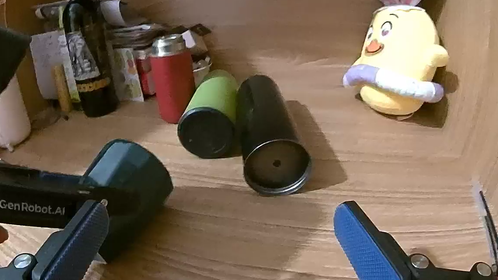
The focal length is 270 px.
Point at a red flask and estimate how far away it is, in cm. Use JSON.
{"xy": [170, 56], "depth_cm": 35.3}
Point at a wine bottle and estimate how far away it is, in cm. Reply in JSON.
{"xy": [83, 29], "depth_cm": 38.2}
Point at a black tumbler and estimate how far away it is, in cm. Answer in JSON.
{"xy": [276, 162], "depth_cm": 23.9}
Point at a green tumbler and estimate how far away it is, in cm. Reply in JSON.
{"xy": [206, 123], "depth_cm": 29.3}
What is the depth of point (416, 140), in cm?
30.1
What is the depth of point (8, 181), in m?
0.096
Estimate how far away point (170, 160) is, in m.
0.317
